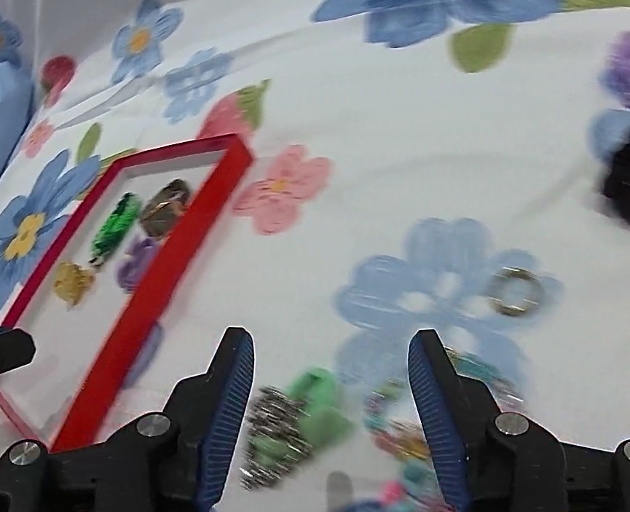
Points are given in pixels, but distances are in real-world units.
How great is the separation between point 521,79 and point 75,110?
2.135 feet

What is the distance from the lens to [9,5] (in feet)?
1.903

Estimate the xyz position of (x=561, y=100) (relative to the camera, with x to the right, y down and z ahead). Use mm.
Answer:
(160, -99, 246)

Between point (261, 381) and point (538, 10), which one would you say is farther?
point (538, 10)

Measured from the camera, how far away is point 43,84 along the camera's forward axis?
69.8 centimetres

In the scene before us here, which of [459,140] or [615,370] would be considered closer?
[615,370]

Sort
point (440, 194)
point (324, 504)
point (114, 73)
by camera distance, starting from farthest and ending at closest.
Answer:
1. point (114, 73)
2. point (440, 194)
3. point (324, 504)

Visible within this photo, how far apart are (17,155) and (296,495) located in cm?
76.2

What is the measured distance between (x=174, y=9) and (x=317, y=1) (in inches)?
8.90

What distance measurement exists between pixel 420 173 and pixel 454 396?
196 millimetres

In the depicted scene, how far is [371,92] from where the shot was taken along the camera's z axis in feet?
1.089

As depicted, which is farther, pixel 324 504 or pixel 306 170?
pixel 306 170

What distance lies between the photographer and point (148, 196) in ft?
1.377

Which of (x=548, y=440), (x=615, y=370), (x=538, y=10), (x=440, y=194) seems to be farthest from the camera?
(x=538, y=10)

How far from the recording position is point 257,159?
1.206 feet

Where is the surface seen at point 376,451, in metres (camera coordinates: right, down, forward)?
(0.026, 0.086, 0.182)

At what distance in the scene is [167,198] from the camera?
40.1 centimetres

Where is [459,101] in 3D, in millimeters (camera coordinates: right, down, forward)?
(100, -106, 286)

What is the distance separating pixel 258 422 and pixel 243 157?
0.732 ft

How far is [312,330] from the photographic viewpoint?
23.7 centimetres

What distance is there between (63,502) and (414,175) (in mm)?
248

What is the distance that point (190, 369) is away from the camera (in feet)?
0.842

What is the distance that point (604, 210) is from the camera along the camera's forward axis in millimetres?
194
